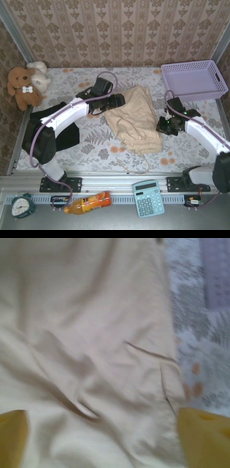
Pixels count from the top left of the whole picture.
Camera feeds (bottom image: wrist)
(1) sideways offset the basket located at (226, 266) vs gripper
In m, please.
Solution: right by 0.204
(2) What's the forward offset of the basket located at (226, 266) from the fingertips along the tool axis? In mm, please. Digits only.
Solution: 276
